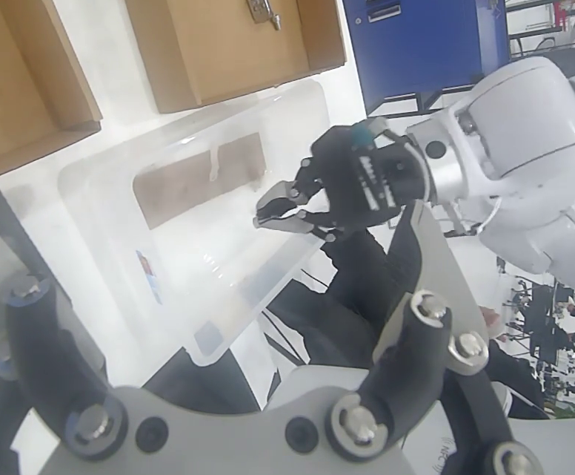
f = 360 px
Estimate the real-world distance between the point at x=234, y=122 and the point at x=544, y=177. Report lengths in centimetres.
Best guess: 33cm.
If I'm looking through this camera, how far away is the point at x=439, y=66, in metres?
Roughly 1.17m from the viewpoint.
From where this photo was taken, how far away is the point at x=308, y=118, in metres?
The point at x=308, y=118 sits about 0.48m away.
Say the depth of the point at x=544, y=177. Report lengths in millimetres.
Approximately 284mm.
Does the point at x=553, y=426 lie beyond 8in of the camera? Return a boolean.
true
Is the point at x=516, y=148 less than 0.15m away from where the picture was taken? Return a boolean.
false
